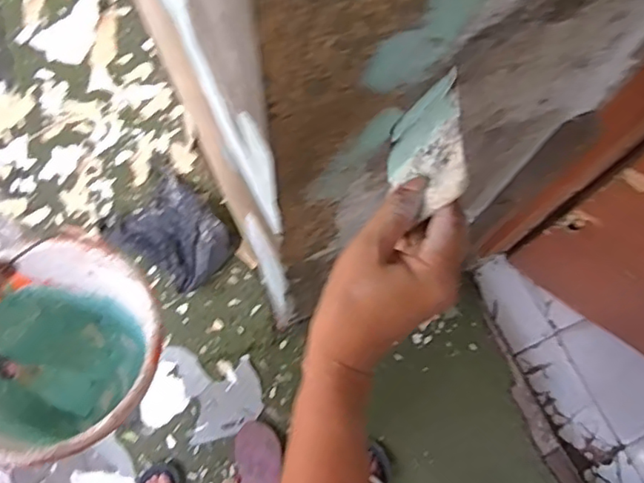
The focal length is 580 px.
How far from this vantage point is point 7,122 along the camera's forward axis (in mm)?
1594

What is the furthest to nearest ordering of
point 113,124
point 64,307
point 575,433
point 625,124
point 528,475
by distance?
point 113,124, point 575,433, point 528,475, point 625,124, point 64,307

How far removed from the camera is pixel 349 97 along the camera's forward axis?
48.2 centimetres

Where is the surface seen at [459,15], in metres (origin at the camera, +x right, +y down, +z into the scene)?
(0.104, -0.171, 0.442)

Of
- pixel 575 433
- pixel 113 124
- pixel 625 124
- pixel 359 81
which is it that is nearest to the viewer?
pixel 359 81

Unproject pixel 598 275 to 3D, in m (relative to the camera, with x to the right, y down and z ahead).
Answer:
(0.662, 0.083, 1.415)

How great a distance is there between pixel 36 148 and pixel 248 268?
2.295ft

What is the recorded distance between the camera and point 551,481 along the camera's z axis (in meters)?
1.284

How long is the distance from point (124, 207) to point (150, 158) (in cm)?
14.7

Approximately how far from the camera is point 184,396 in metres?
1.344

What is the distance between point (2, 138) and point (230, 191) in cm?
67.8

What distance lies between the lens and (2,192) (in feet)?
5.030

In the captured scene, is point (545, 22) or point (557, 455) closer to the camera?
point (545, 22)

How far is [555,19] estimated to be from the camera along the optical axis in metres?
0.534

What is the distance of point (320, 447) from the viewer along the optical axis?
36.9 cm

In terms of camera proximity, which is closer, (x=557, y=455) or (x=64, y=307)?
(x=64, y=307)

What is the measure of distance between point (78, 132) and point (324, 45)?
1.358 meters

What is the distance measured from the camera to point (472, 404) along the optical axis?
132.6cm

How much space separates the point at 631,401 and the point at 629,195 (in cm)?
53.3

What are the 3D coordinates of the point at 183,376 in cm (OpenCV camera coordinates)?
(-32.6, 31.8, 135.7)

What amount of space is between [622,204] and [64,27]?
1.548 meters

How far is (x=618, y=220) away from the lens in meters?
1.320

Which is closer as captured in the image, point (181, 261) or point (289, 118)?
point (289, 118)
